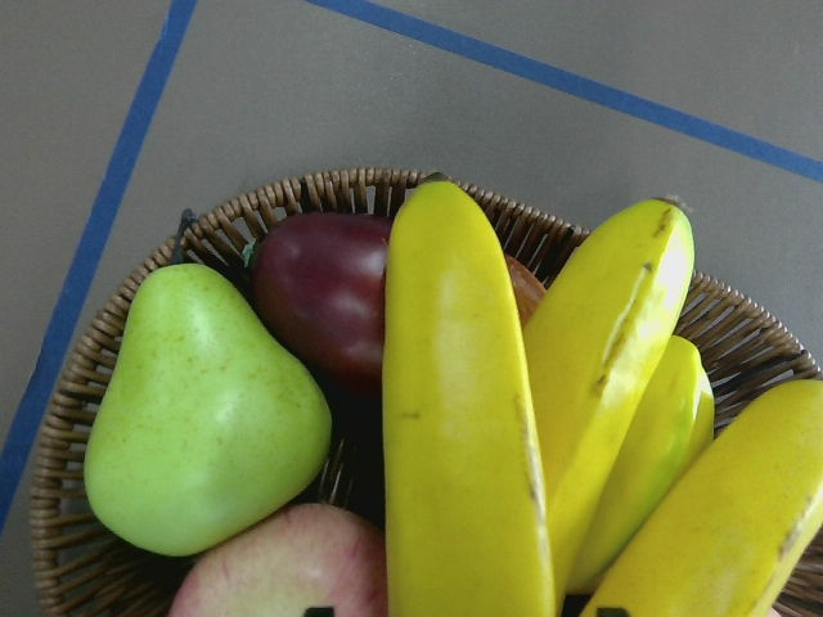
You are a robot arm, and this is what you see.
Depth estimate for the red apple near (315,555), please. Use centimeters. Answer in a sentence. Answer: The camera sees the red apple near (315,555) at a depth of 17.0 centimeters.
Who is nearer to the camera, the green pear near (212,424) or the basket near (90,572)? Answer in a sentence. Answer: Comparing the green pear near (212,424) with the basket near (90,572), the nearer to the camera is the green pear.
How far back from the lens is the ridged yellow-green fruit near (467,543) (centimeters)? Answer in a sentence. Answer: The distance between the lens and the ridged yellow-green fruit near (467,543) is 13.0 centimeters.
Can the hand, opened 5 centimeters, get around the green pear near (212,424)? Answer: no
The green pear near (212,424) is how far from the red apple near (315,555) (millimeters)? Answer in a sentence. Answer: The distance separating the red apple near (315,555) and the green pear near (212,424) is roughly 48 millimeters.
